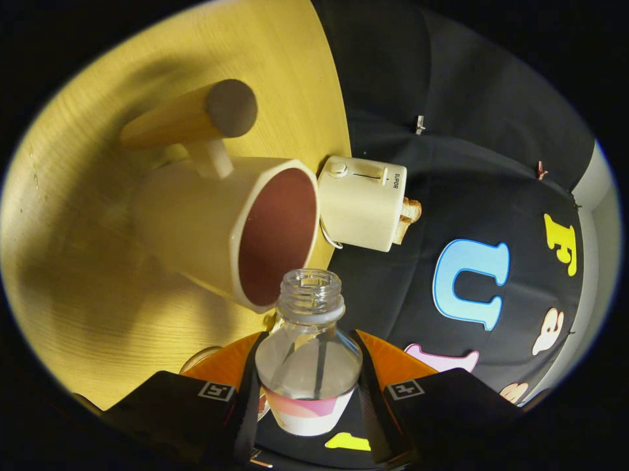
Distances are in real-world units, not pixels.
### how far point <365, 296> from point <403, 123>
88.1 cm

### depth of point <376, 207>
34.0 cm

### I need the actual distance from point <394, 215> to point <354, 357>, not the on-screen one.
29.1 cm

### How far into the scene is point <365, 296>, counting from the camera?
58.6 cm

